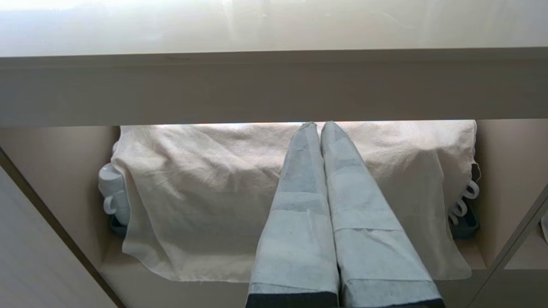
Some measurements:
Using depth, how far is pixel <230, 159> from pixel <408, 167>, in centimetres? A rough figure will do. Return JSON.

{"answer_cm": 35}

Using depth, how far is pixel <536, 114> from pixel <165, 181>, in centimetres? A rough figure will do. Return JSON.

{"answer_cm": 64}

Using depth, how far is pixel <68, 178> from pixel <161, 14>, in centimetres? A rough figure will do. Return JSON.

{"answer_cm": 37}

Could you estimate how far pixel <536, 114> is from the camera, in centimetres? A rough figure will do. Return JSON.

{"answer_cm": 45}

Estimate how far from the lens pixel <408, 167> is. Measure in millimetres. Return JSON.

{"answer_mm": 685}

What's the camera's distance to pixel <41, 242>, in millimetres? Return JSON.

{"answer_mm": 693}

